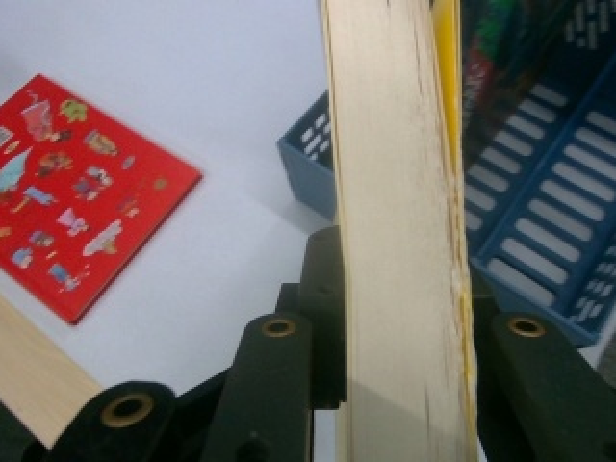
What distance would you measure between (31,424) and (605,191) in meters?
0.54

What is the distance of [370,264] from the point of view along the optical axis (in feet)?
0.24

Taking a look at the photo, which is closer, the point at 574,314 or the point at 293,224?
the point at 574,314

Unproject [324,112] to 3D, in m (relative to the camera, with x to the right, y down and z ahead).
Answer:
(0.014, -0.097, 0.342)

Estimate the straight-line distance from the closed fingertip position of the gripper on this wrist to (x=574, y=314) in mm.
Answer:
262

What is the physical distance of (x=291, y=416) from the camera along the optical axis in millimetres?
53

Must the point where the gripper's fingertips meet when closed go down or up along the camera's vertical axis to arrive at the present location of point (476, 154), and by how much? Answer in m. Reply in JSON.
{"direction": "up", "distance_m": 0.075}

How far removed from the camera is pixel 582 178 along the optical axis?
366 millimetres

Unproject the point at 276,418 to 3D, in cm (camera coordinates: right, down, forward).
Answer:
(-0.4, 2.4, 5.3)

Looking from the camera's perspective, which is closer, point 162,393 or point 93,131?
point 162,393

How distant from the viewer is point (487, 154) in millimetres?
388

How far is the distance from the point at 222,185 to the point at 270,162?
52 millimetres

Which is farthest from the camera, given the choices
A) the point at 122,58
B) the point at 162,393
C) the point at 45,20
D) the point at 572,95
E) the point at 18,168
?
the point at 45,20

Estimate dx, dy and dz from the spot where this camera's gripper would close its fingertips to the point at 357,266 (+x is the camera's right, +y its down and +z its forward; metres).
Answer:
(-0.008, 0.000, -0.039)

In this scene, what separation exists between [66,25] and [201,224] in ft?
1.11

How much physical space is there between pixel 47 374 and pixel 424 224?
41.7 centimetres

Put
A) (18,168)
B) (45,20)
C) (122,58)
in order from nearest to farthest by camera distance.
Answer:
(18,168) < (122,58) < (45,20)

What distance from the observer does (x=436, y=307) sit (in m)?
0.07

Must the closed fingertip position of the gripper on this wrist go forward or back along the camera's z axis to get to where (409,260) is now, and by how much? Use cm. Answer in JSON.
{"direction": "back", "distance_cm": 4.0}

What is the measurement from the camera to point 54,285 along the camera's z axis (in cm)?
38.3

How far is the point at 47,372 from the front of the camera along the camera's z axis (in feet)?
1.25

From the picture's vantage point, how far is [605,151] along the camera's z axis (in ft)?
1.22

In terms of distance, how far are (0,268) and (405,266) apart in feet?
1.46

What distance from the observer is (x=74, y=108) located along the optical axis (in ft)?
1.51

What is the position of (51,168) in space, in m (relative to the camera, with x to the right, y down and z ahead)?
(-0.254, -0.062, 0.433)

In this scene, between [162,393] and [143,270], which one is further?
[143,270]

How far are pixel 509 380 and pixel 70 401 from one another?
0.41 meters
